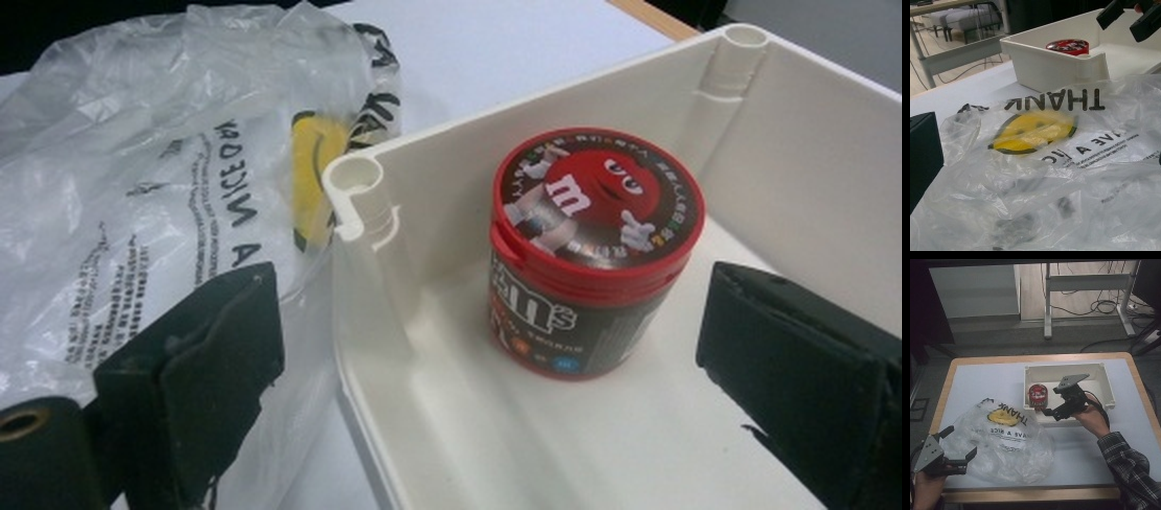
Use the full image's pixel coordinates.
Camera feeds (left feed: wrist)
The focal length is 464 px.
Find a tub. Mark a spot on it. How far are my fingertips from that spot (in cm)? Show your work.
Where the fingertips would meet: pixel (486, 281), depth ~ 11.2 cm
Tub: pixel (590, 256), depth ~ 12.9 cm
Forward = object depth - fingertip depth = 12.9 - 11.2 = 1.7 cm
Right of the fingertips ~ 3.0 cm
Down from the fingertips ~ -0.6 cm
Total distance = sqrt(forward**2 + right**2 + down**2) = sqrt(1.7**2 + 3.0**2 + (-0.6)**2) = 3.5 cm
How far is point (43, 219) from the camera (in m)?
0.198
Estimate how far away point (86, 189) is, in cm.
21.3
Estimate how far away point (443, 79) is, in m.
0.319
